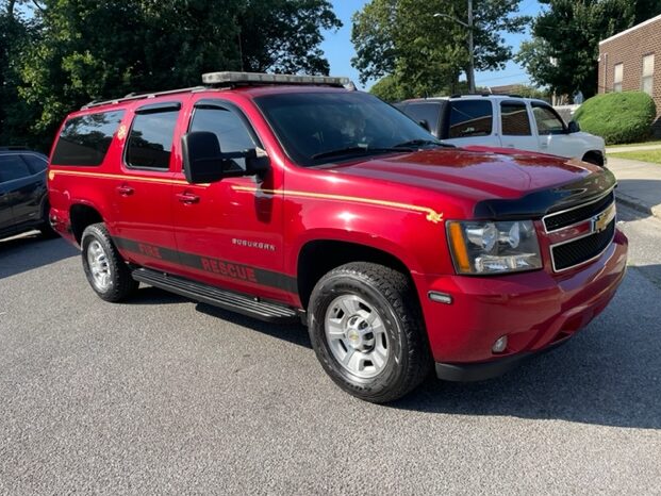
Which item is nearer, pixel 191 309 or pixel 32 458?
pixel 32 458

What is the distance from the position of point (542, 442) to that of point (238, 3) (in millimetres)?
20734

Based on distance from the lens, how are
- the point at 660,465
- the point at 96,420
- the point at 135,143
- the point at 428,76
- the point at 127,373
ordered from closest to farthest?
1. the point at 660,465
2. the point at 96,420
3. the point at 127,373
4. the point at 135,143
5. the point at 428,76

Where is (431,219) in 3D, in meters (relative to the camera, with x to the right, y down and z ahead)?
(0.52, -0.15, 2.96)

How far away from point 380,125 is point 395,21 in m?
42.2

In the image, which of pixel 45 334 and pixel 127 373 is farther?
pixel 45 334

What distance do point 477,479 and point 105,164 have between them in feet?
13.9

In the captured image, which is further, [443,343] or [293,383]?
[293,383]

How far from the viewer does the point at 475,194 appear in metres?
2.97

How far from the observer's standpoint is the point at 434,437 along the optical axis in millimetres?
3098

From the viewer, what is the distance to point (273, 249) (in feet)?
12.4

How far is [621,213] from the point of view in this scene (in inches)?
337

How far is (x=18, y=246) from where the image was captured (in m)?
10.3

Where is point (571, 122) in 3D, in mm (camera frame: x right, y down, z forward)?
(3680, -1913, 8732)

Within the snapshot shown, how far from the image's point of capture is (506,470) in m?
2.77

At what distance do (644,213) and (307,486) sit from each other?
7448mm

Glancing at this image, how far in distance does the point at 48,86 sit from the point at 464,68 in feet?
93.8

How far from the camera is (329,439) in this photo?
316 centimetres

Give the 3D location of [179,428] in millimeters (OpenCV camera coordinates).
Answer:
(-894, 1067, 3381)

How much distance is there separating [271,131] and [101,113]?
2.67 meters

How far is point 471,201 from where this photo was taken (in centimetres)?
291

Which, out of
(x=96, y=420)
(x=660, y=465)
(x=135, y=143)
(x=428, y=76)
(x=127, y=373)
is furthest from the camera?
(x=428, y=76)

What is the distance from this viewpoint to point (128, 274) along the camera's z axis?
18.7 feet
